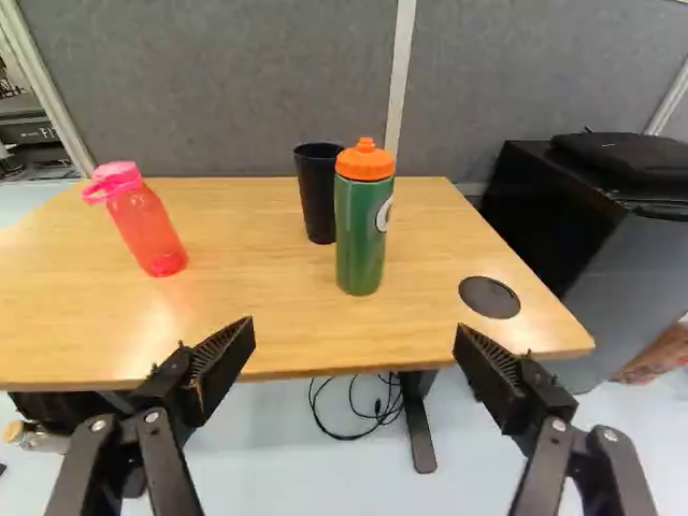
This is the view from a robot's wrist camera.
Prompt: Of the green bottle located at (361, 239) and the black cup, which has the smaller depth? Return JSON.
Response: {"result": "green bottle"}

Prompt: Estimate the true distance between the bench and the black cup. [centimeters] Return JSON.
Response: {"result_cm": 22.5}

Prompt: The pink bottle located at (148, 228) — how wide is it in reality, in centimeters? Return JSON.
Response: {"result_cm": 7.1}

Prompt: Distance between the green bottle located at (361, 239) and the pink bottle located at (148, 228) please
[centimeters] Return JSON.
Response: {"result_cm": 30.4}

